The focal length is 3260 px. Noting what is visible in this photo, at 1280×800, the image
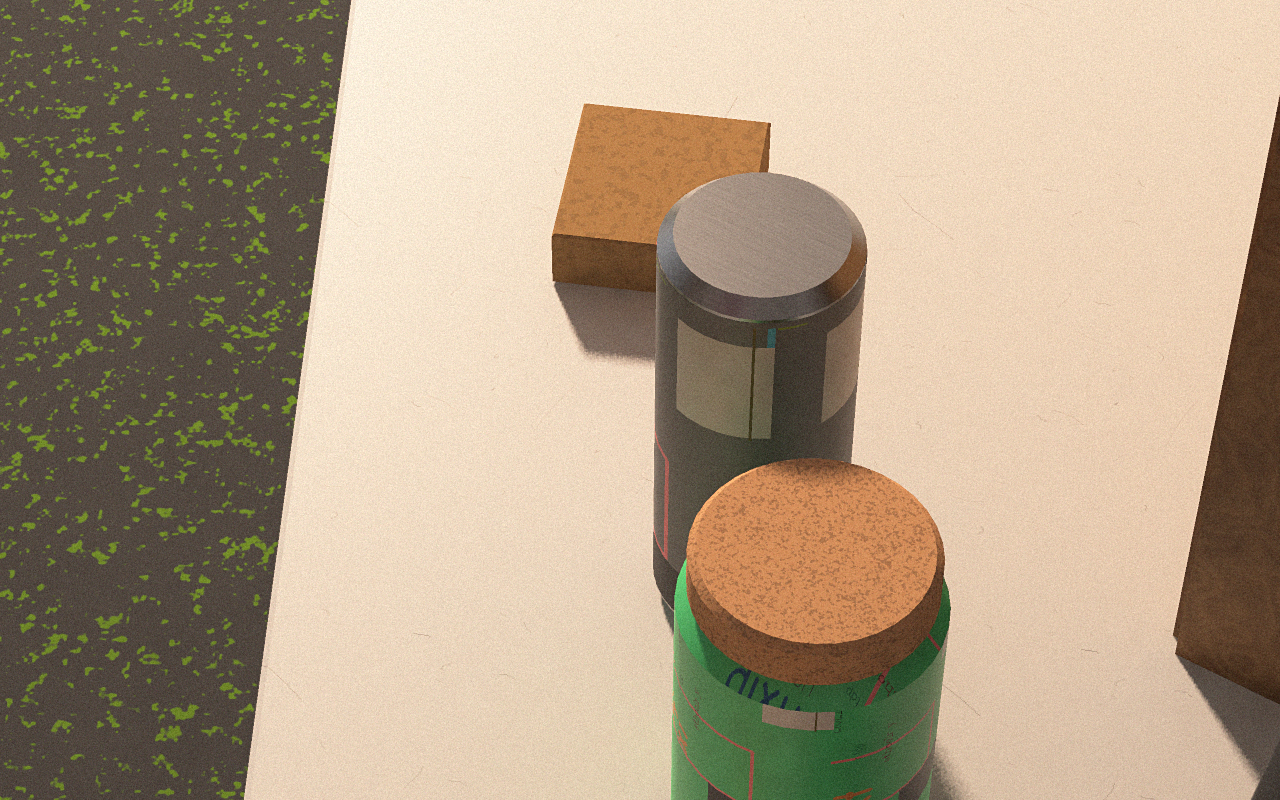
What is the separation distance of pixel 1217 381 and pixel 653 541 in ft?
0.608

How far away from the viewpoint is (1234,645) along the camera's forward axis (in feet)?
2.889

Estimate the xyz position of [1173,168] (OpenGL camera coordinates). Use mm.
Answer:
(169, 73, -1030)

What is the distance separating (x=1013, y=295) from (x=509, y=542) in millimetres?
180

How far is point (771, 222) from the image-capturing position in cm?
82.0

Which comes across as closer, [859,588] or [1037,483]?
[859,588]

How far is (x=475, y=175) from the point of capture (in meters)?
1.026

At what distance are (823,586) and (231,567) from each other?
3.682ft

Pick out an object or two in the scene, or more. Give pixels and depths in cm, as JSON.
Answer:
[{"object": "box", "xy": [640, 186], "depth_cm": 99.3}, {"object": "can", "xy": [750, 342], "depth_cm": 80.8}]

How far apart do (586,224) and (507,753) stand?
7.26 inches

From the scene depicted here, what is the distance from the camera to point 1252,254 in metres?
0.792

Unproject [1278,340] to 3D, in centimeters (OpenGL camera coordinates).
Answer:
(15.6, 1.5, -79.8)

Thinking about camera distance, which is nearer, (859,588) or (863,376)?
(859,588)

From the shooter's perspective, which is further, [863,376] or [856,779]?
[863,376]

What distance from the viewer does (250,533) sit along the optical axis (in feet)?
6.141

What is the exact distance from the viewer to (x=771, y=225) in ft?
2.687

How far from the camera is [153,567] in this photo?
6.083 feet

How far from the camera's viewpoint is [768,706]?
769 mm
